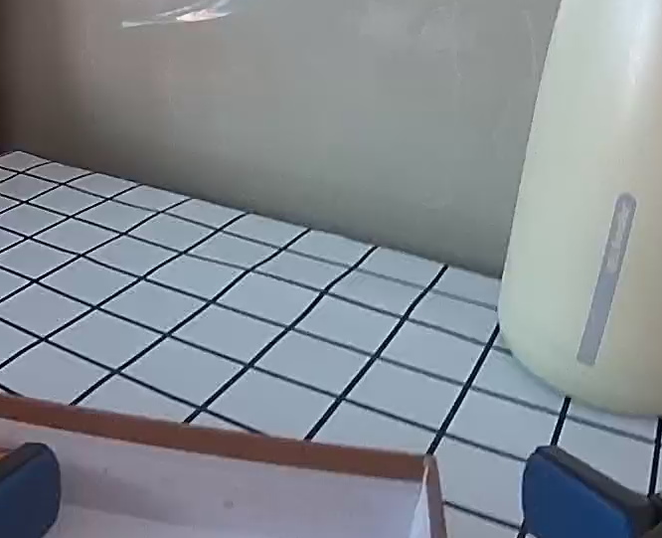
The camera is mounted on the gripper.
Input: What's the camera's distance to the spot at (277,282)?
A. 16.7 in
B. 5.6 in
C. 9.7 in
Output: A.
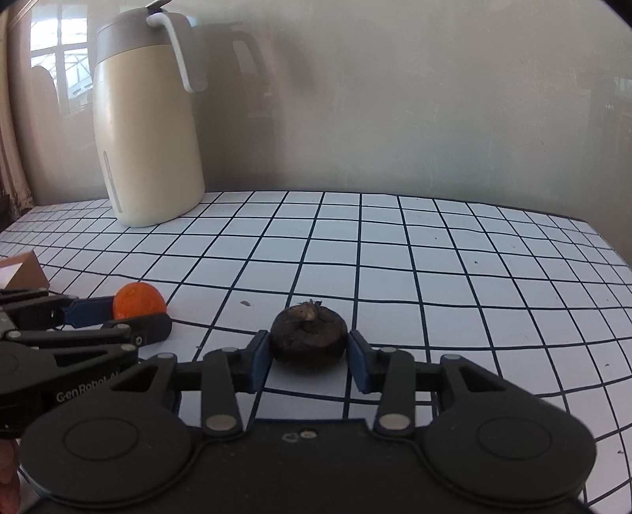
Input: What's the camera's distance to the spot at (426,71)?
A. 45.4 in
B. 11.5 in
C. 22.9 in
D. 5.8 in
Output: B.
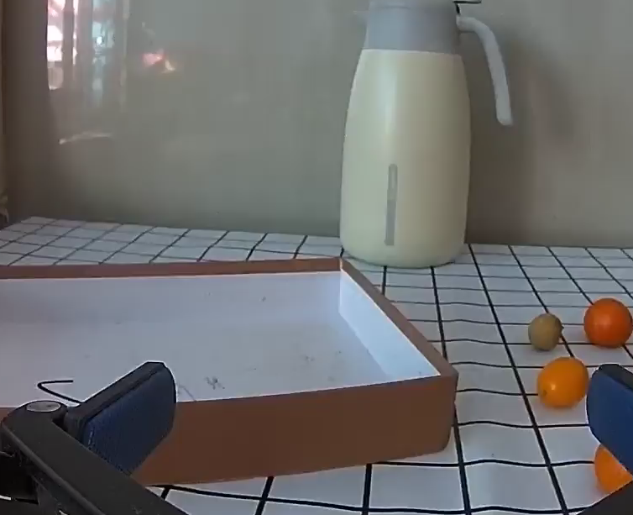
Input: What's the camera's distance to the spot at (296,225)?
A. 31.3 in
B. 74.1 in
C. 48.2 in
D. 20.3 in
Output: A.
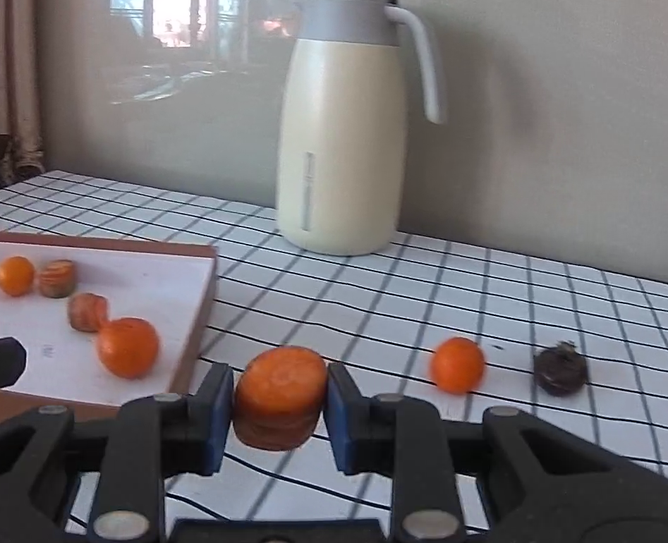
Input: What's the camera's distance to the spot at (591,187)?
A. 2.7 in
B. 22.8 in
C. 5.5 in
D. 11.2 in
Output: B.
